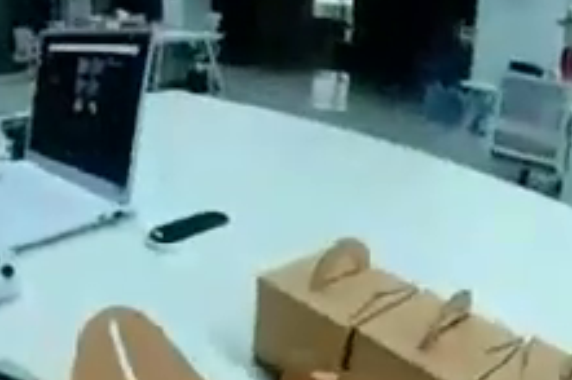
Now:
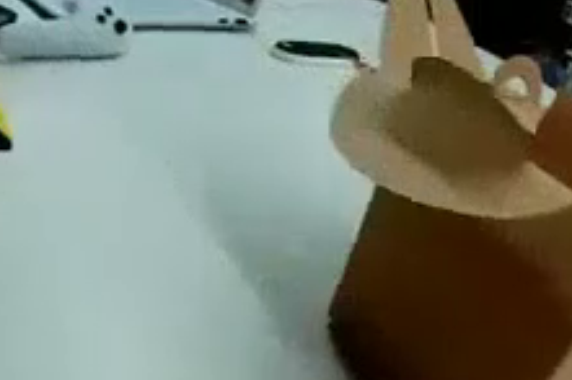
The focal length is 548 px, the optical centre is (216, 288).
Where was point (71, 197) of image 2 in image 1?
out of view
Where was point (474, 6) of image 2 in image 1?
[366, 55]
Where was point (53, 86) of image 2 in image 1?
out of view
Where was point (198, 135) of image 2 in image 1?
hidden
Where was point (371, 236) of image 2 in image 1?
out of view
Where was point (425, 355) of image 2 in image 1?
out of view
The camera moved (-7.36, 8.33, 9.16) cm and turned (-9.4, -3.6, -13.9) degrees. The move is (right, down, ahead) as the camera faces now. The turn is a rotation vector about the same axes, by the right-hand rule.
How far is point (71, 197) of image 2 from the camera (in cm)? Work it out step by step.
Match in image 1: out of view, so can't triangulate
Estimated depth ≈ 28.1 cm
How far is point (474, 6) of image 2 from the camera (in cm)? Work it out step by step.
Match in image 1: (366, 55)
Lens distortion: too large to triangulate
Estimated depth ≈ 398.7 cm
